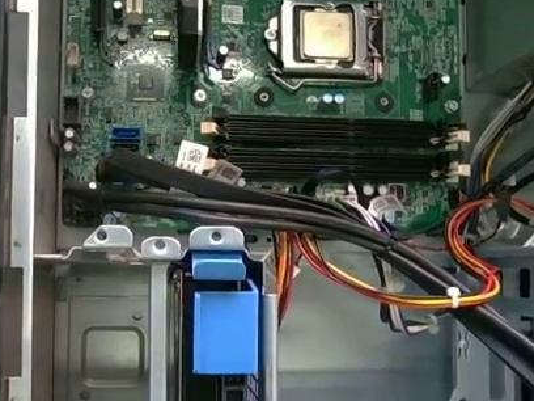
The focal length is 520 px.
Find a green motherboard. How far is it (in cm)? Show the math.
Pixel: (126, 80)
Endpoints: (62, 55), (461, 55)
Size in the image = 461 - 62 = 399 px
Physical size ≈ 24.6 cm
Depth = focal length × physical size / size in the image = 520 × 24.6 / 399 = 32.1 cm
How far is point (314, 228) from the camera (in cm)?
24.7
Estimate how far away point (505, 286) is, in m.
0.279
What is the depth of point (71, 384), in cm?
30.8
